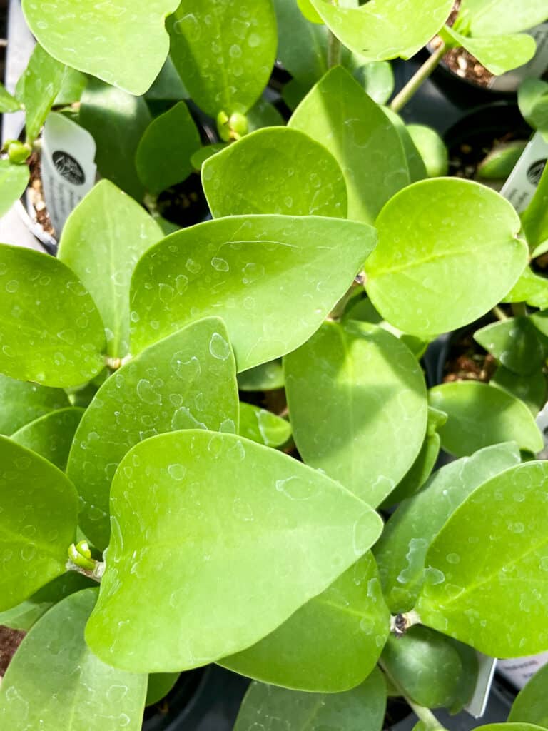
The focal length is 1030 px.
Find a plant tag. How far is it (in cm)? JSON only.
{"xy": [65, 166], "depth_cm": 40.8}
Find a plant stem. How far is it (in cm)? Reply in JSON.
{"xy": [417, 79], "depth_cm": 45.1}
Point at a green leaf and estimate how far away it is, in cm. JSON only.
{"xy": [217, 549], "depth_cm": 27.8}
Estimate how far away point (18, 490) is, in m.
0.31
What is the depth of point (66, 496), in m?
0.32
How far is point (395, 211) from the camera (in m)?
0.35
